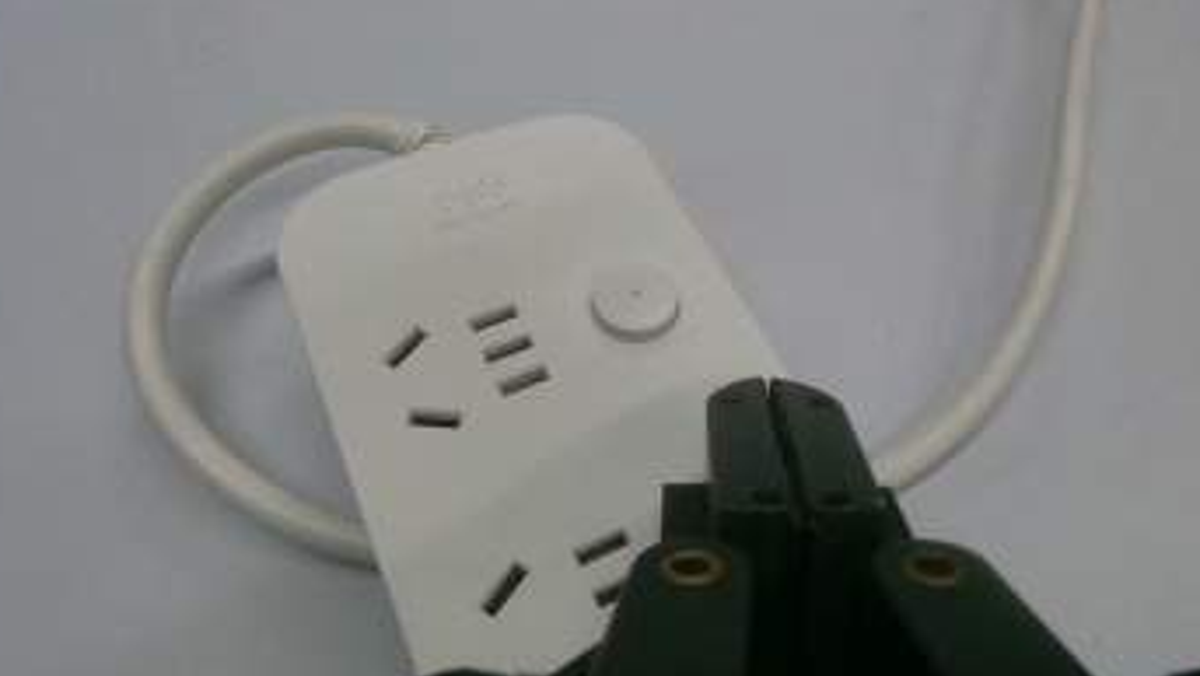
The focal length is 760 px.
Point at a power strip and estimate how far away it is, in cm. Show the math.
Position in the image: (526, 323)
Edge pixels: (347, 459), (750, 319)
Apparent span = √((750 - 347)² + (459 - 319)²) = 427 px
Actual span ≈ 6.6 cm
Depth = focal length × actual span / apparent span = 760 × 6.6 / 427 = 11.7 cm
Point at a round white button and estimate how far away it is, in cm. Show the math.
Position in the image: (634, 292)
Edge pixels: (593, 304), (676, 304)
Apparent span = 676 - 593 = 83 px
Actual span ≈ 1.4 cm
Depth = focal length × actual span / apparent span = 760 × 1.4 / 83 = 12.8 cm
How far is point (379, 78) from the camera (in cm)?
20.8
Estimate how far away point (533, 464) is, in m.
0.11
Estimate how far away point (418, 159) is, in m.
0.14
